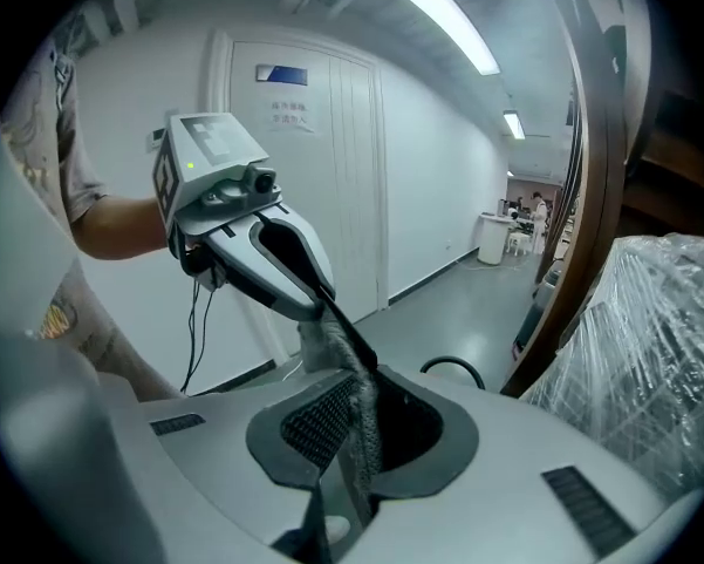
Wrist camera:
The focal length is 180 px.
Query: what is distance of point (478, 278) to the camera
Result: Depth: 1998 mm.
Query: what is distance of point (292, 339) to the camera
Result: Depth: 1218 mm.
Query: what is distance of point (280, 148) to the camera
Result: Depth: 758 mm.
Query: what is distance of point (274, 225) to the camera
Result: Depth: 153 mm.
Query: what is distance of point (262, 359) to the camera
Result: Depth: 1105 mm.
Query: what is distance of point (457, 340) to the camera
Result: Depth: 1219 mm.
